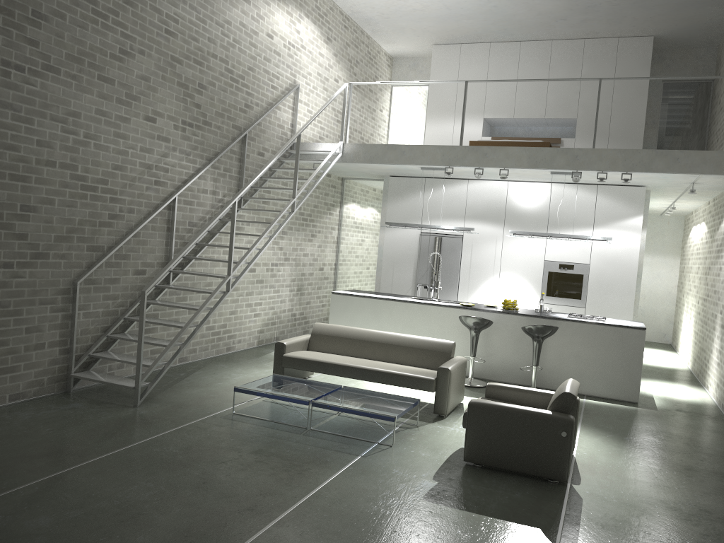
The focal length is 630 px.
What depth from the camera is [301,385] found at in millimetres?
6366

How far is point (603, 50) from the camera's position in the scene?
467 inches

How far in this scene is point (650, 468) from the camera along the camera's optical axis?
5.48m

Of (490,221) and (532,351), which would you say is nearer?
(532,351)

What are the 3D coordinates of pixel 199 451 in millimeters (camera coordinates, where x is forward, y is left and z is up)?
(4970, 1286, -1426)

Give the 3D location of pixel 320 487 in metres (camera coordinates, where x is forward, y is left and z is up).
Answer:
(4.45, 0.29, -1.53)

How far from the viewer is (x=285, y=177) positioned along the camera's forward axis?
1014 cm

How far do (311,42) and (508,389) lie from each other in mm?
7193

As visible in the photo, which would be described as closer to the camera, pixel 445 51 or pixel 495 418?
pixel 495 418

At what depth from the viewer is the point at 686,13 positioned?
34.2 ft

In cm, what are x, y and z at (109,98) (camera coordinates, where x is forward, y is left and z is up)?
(654, 264, 180)

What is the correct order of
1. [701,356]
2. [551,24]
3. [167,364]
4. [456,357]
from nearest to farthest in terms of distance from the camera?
[167,364] → [456,357] → [701,356] → [551,24]

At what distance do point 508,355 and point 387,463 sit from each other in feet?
13.1

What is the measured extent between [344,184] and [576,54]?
5.10 m

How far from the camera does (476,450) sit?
5.11 metres

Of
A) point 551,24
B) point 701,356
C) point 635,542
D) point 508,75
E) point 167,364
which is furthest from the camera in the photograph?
point 508,75

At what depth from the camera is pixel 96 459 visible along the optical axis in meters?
4.61

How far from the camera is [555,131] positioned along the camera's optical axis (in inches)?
510

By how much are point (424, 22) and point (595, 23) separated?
10.1 ft

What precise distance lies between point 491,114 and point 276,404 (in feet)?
27.4

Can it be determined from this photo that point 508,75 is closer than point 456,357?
No

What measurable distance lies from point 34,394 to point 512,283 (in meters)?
7.23

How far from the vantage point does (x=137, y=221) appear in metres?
7.10
